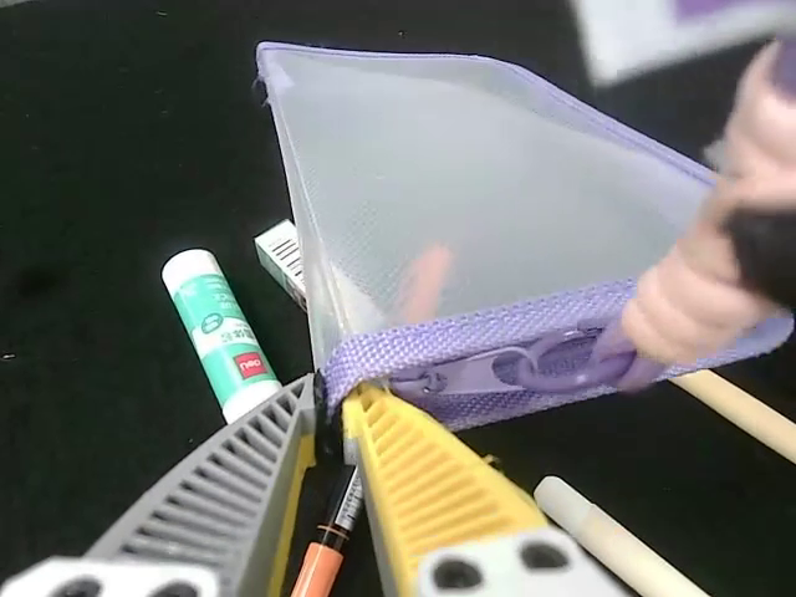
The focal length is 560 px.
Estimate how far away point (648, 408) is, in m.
0.201
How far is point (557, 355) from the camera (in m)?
0.130
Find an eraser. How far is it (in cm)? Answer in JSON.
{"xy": [282, 253], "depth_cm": 20.6}
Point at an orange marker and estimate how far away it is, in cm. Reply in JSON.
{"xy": [321, 552], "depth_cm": 16.4}
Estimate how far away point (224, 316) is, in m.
0.189
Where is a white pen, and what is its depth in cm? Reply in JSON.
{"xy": [610, 536], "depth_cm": 17.2}
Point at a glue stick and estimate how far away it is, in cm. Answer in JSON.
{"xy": [222, 326], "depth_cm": 18.7}
